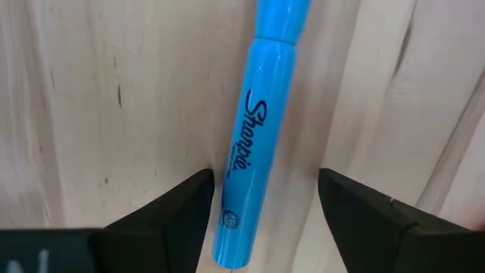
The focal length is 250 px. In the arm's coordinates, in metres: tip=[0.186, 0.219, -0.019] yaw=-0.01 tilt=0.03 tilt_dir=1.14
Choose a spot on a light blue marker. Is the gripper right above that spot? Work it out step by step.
Light blue marker: at (261, 130)
Spot straight below the gripper: (267, 181)
Error right in the picture ≈ -0.004 m
Error up in the picture ≈ 0.028 m
Picture right, in the arm's axes = (cos(yaw), sin(yaw)) = (cos(-0.01), sin(-0.01)) = (1.000, -0.010)
Picture up, in the arm's axes = (-sin(yaw), cos(yaw)) = (0.010, 1.000)
Move = error right · picture right + error up · picture up = -0.004 · (1.000, -0.010) + 0.028 · (0.010, 1.000) = (-0.004, 0.028) m
Goal = tip + move = (0.186, 0.219) + (-0.004, 0.028) = (0.182, 0.247) m
Distance to move = √((-0.004)² + 0.028²) = 0.028 m
Lined up (within 0.02 m)? 0.028 ≥ 0.02, so no
